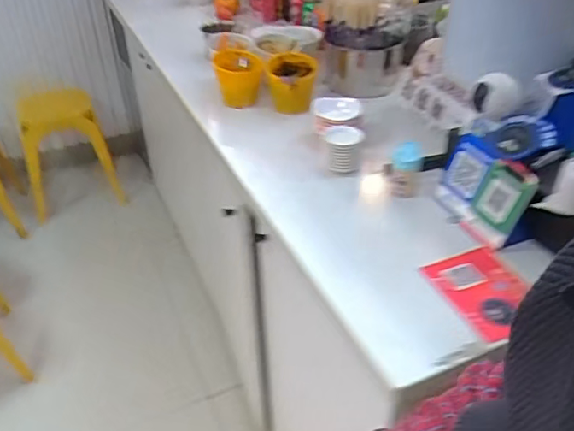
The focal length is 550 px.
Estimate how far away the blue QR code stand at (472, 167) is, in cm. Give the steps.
Opposite edges: (483, 142), (452, 191)
Actual size ~ 9.6 cm
Apparent size = sqrt((483 - 452)**2 + (191 - 142)**2) = 58 px
Depth = focal length * actual size / apparent size = 550 * 9.6 / 58 = 91.0 cm
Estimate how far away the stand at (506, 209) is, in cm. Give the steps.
Opposite edges: (522, 164), (480, 238)
Actual size ~ 13.2 cm
Apparent size = sqrt((522 - 480)**2 + (238 - 164)**2) = 85 px
Depth = focal length * actual size / apparent size = 550 * 13.2 / 85 = 85.4 cm
